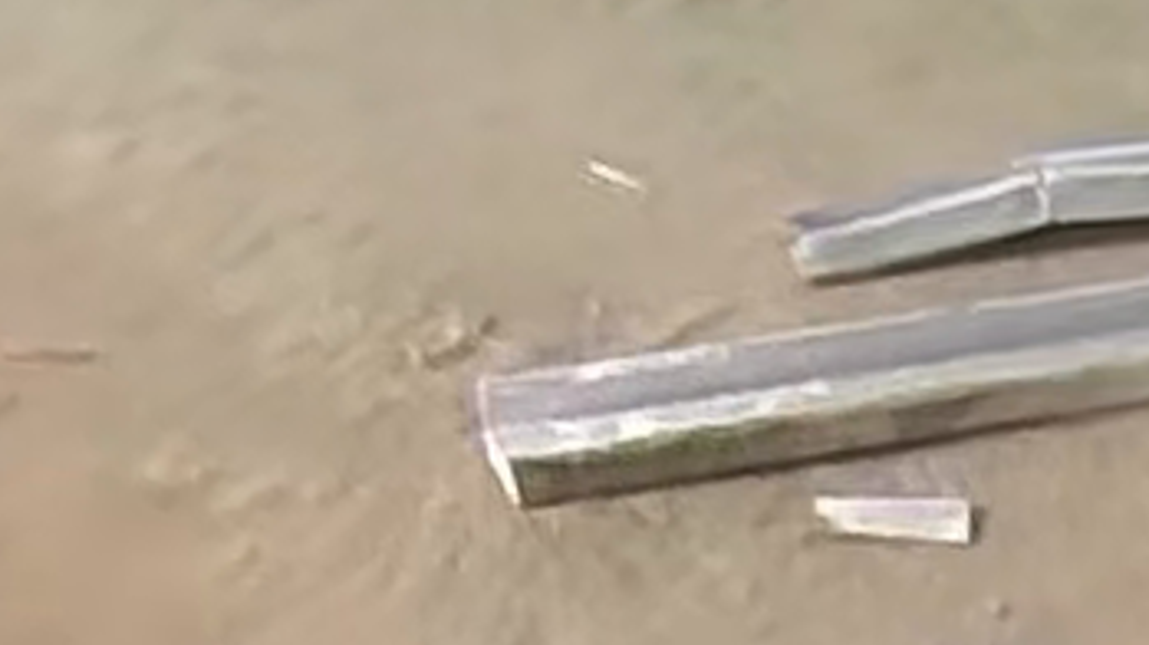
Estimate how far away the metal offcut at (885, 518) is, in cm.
79.6
